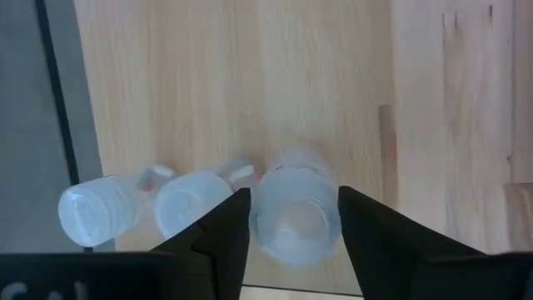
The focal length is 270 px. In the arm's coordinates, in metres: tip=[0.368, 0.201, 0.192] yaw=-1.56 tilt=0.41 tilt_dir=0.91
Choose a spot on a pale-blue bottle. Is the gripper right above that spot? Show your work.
Pale-blue bottle: pixel (293, 218)
Spot straight below the gripper: (294, 199)
Gap right in the image ≈ 0.003 m
Gap up in the image ≈ -0.003 m
Image right, in the arm's axes = (cos(yaw), sin(yaw)) = (cos(-1.56), sin(-1.56)) = (0.011, -1.000)
Image up, in the arm's axes = (-sin(yaw), cos(yaw)) = (1.000, 0.011)
Move = gap right × image right + gap up × image up = 0.003 × (0.011, -1.000) + (-0.003) × (1.000, 0.011) = (-0.003, -0.003) m
Goal = tip + move = (0.368, 0.201) + (-0.003, -0.003) = (0.365, 0.198) m
Distance to move = √((-0.003)² + (-0.003)²) = 0.004 m
Lined up (within 0.02 m)? 0.004 < 0.02, so yes
